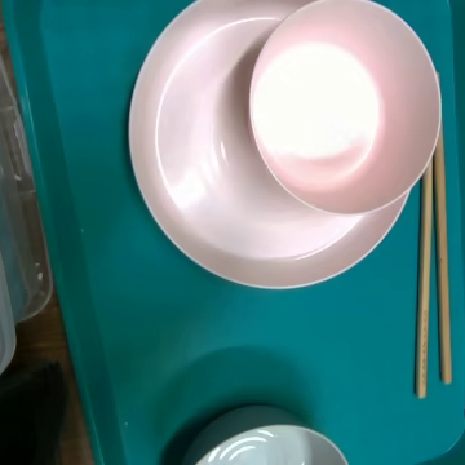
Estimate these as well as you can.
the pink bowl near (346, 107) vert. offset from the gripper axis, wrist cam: 2.5 centimeters up.
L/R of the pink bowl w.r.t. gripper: Right.
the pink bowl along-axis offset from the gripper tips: 21.8 centimeters.
